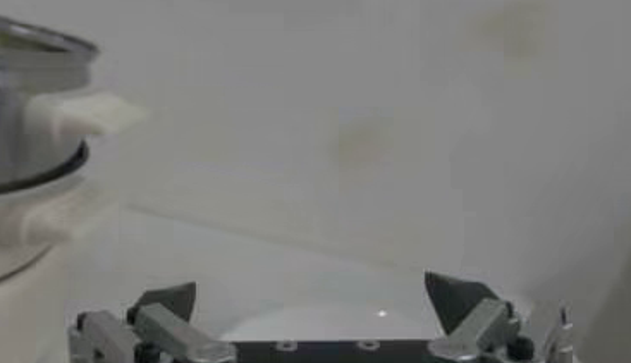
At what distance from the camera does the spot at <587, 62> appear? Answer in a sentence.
It's 66.3 centimeters away.
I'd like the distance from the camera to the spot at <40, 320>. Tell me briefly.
Somewhere near 36.0 centimeters.
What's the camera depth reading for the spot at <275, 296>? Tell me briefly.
About 57.8 centimeters.
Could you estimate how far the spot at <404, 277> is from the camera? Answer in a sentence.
I'd say 70.2 centimeters.
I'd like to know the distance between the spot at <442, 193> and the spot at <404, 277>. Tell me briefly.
Around 11.2 centimeters, point to point.
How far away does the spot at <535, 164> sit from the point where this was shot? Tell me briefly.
Approximately 69.4 centimeters.
